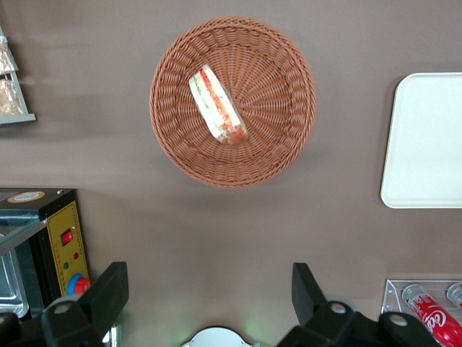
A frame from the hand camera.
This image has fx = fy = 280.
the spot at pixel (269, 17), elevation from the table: 0.00 m.
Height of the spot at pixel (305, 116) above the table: 0.05 m.
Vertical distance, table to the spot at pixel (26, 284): 0.13 m.
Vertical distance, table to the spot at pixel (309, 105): 0.06 m.
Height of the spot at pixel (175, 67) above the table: 0.03 m.
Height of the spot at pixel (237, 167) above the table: 0.02 m.
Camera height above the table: 0.56 m.
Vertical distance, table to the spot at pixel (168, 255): 0.00 m.
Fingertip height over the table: 0.42 m.
